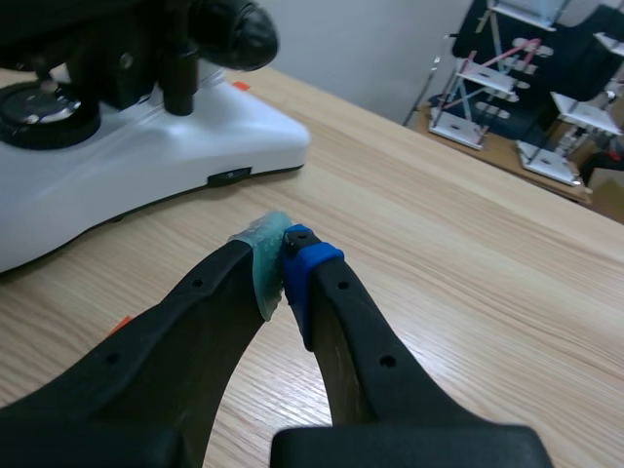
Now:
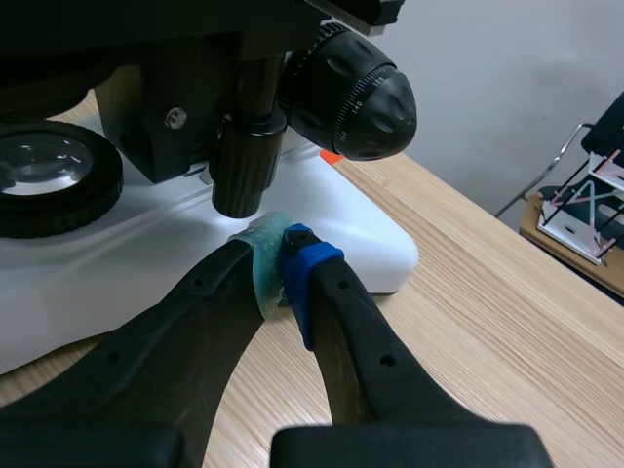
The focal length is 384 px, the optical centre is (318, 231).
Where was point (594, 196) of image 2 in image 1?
[466, 94]
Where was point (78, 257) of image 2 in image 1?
[91, 158]
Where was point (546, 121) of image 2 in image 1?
[421, 37]
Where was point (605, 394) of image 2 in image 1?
[450, 203]
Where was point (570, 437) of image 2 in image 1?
[428, 228]
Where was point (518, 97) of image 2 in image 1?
[393, 19]
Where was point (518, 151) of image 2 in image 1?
[404, 69]
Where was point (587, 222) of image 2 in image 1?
[465, 117]
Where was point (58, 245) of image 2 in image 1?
[77, 151]
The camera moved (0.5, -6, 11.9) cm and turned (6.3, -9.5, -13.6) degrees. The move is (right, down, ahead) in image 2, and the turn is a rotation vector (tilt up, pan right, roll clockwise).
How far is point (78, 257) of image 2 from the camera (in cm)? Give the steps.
Match in image 1: (91, 158)
Lens distortion: small
Without the rotation = (91, 158) rotated by (-6.3, 9.5, 13.6) degrees = (189, 165)
Disparity in x = 189 - 78 = 111 px
Pixels from centre = 189 - 318 = -129 px
Depth = (focal length * move right - pixels from centre * move ahead) / disparity = (384 * 0.5 - (-129) * 11.9) / 111 = (192 - (-1535.1)) / 111 = 1727.1 / 111 = 15.6 cm
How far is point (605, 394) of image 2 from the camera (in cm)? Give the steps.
Match in image 1: (450, 203)
Lens distortion: too large to triangulate
Estimated depth: about 26.9 cm
